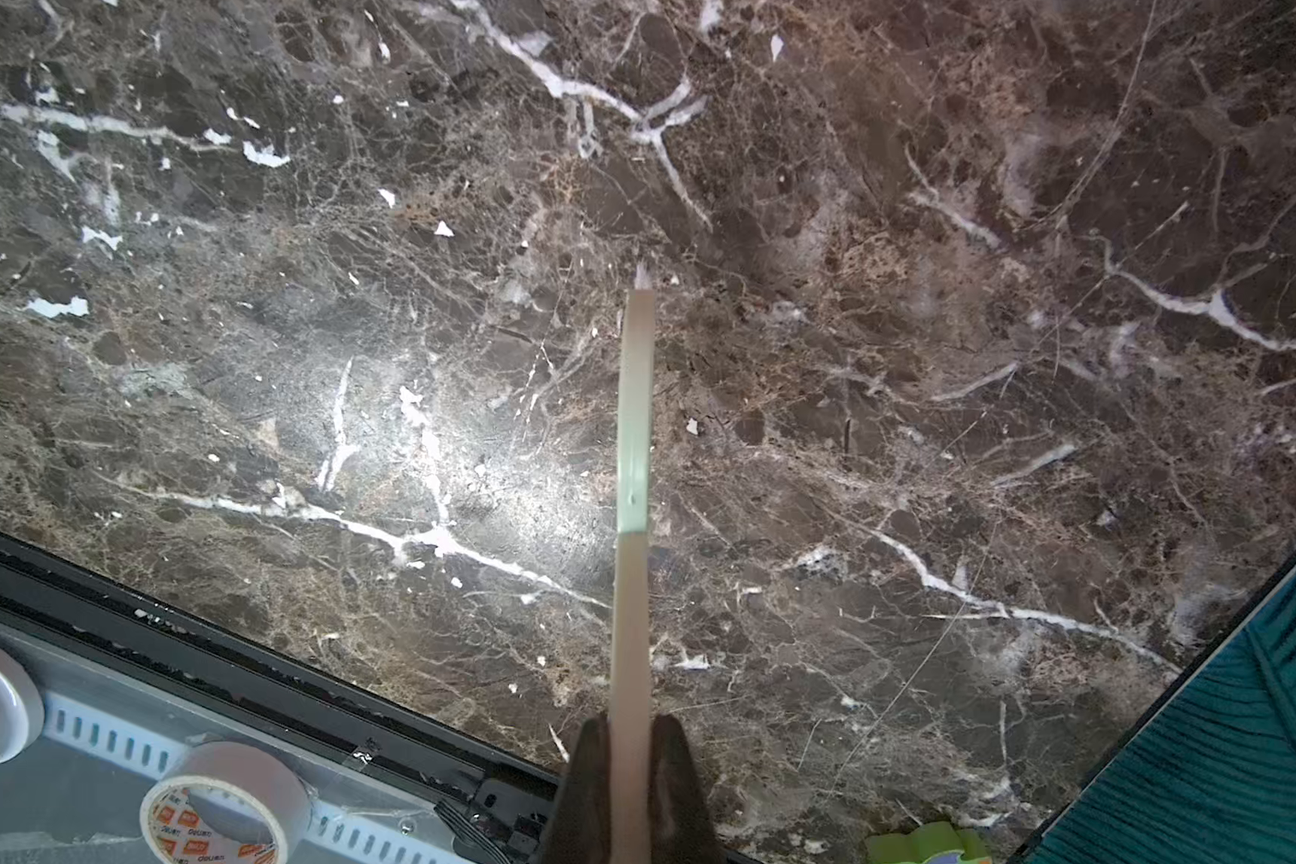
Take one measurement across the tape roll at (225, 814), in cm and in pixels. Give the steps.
Actual size ≈ 8.4 cm
Edges: (167, 776), (288, 857)
Size in pixels = √((288 - 167)² + (857 - 776)²) = 146 px
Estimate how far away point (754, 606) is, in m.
0.289
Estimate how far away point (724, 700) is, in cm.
30.7
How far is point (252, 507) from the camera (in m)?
0.283
